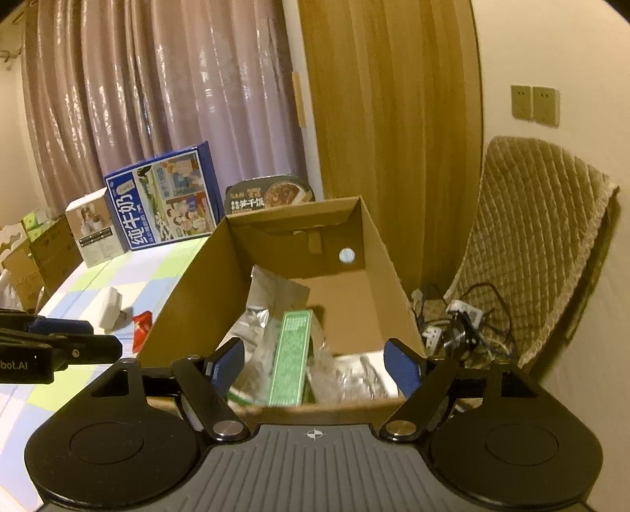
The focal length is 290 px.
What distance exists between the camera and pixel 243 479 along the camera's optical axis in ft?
0.138

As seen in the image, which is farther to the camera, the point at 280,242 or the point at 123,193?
the point at 123,193

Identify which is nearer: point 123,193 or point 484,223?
point 123,193

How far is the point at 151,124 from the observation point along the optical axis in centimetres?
126.9

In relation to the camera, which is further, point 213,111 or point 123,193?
point 213,111

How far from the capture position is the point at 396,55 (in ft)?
1.928

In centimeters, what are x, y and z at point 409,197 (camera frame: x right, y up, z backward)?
(27.9, 21.9, -80.8)

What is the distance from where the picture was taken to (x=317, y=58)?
1.934 ft

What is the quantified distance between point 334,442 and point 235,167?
1637 mm

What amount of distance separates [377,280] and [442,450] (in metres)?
0.318

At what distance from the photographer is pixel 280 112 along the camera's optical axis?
134.2 cm

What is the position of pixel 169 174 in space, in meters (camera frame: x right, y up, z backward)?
(-0.340, 0.230, -0.609)

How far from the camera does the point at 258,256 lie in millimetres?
473

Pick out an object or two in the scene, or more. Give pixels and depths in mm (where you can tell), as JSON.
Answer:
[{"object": "white box", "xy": [93, 228], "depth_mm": 628}, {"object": "open cardboard box", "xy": [185, 292], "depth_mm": 295}, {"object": "crumpled clear plastic package", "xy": [354, 378]}, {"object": "silver foil bag", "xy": [272, 295], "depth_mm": 319}, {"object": "quilted chair", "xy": [543, 244], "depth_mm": 484}, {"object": "red snack packet", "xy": [142, 323], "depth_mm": 410}]

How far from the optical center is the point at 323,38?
559 mm

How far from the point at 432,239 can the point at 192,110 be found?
4.492 ft

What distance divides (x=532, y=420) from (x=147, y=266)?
2.380ft

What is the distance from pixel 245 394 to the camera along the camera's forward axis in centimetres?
23.9
